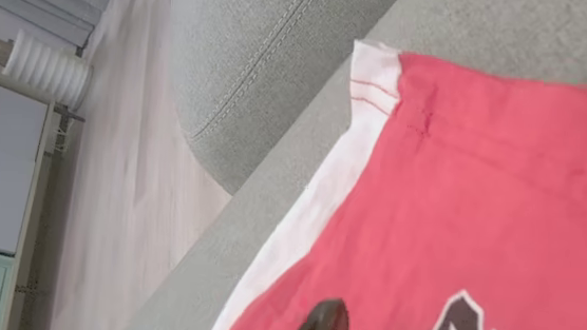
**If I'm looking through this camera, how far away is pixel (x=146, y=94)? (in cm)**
Close to 219.7 centimeters.

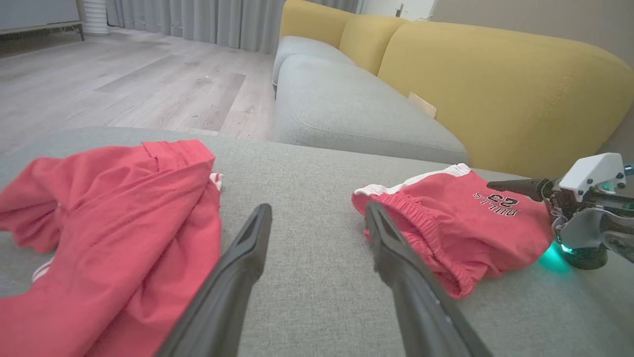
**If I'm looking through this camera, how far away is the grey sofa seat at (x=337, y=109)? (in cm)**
Close to 67.0 centimeters.

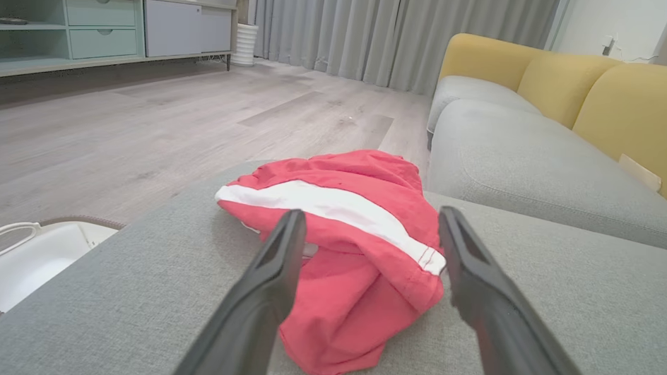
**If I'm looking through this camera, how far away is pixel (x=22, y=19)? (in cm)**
Close to 152.4 centimeters.

